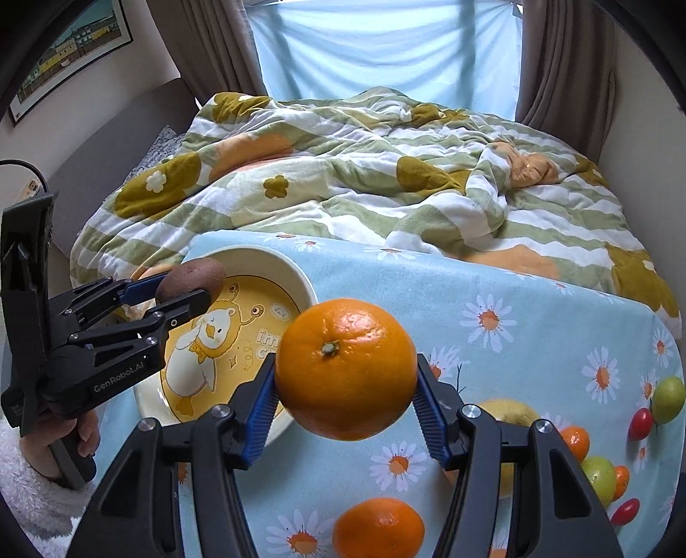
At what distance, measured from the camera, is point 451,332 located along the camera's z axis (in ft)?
0.677

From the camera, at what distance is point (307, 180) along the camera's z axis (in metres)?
0.595

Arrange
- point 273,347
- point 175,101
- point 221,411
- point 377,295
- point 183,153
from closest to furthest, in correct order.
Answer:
point 221,411 < point 273,347 < point 377,295 < point 183,153 < point 175,101

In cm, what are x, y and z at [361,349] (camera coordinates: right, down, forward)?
(0.6, 1.8, 8.5)

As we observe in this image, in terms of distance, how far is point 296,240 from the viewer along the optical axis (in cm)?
29.6

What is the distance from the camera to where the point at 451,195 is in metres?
0.436

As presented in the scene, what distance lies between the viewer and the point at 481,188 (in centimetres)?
46.4

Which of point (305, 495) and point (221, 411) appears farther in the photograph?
point (305, 495)

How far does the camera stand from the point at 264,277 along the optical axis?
24.9cm

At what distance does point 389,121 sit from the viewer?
0.764 meters

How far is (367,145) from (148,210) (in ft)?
2.284

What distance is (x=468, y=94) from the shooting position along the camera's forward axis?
2.972 feet

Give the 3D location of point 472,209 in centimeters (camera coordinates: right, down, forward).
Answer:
(23.2, -15.0, 41.6)

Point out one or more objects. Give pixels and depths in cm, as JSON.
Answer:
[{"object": "daisy-print cloth", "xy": [536, 301], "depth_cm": 20.5}, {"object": "rumpled quilt", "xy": [343, 180], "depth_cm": 59.6}]

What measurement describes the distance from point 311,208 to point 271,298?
391mm

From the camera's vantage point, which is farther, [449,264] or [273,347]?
[449,264]

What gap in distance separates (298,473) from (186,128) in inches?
62.18

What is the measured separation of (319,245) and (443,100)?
4.103ft
